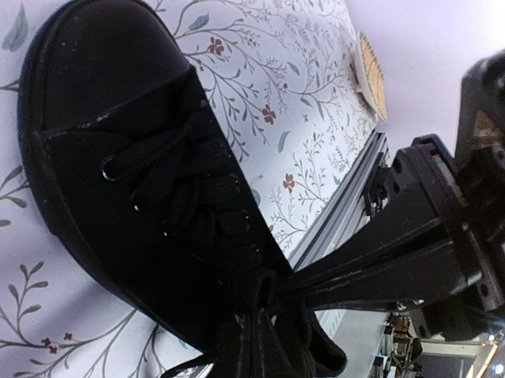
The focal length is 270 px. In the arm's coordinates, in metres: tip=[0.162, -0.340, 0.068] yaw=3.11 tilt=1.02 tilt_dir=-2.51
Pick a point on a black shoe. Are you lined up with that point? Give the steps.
Black shoe: pixel (140, 189)
Spot straight below the gripper: (199, 304)
Gap right in the image ≈ -0.032 m
Gap up in the image ≈ 0.050 m
Image right, in the arm's axes = (cos(yaw), sin(yaw)) = (cos(3.11), sin(3.11)) = (-1.000, 0.032)
Image up, in the arm's axes = (-sin(yaw), cos(yaw)) = (-0.032, -1.000)
Move = gap right * image right + gap up * image up = -0.032 * (-1.000, 0.032) + 0.050 * (-0.032, -1.000) = (0.030, -0.051) m
New position = tip + move = (0.162, -0.340) + (0.030, -0.051) = (0.192, -0.391) m
Distance to move = sqrt(0.030^2 + (-0.051)^2) = 0.059 m
Lined up (within 0.02 m)? 0.059 >= 0.02, so no
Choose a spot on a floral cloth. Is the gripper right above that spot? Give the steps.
Floral cloth: pixel (272, 59)
Spot straight below the gripper: (199, 304)
Gap right in the image ≈ 0.108 m
Gap up in the image ≈ 0.185 m
Image right, in the arm's axes = (cos(yaw), sin(yaw)) = (cos(3.11), sin(3.11)) = (-1.000, 0.032)
Image up, in the arm's axes = (-sin(yaw), cos(yaw)) = (-0.032, -1.000)
Move = gap right * image right + gap up * image up = 0.108 * (-1.000, 0.032) + 0.185 * (-0.032, -1.000) = (-0.114, -0.182) m
New position = tip + move = (0.162, -0.340) + (-0.114, -0.182) = (0.048, -0.522) m
Distance to move = sqrt((-0.114)^2 + (-0.182)^2) = 0.215 m
Lined up (within 0.02 m)? 0.215 >= 0.02, so no
